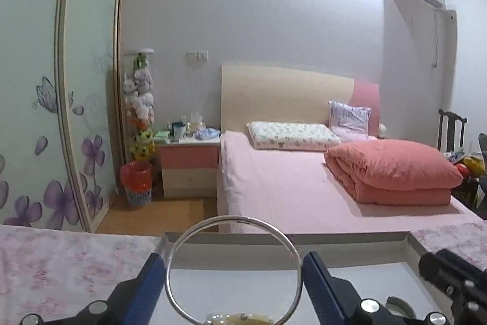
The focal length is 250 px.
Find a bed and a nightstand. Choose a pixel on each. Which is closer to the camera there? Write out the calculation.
Bed: at (297, 189), depth ≈ 119.0 cm
Nightstand: at (189, 165), depth ≈ 186.4 cm
Compare the depths: 119.0 < 186.4
Answer: bed
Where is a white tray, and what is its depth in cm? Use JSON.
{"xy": [358, 241], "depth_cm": 29.0}
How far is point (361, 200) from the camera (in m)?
1.088
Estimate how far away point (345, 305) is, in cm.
7.5
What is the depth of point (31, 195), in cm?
90.7
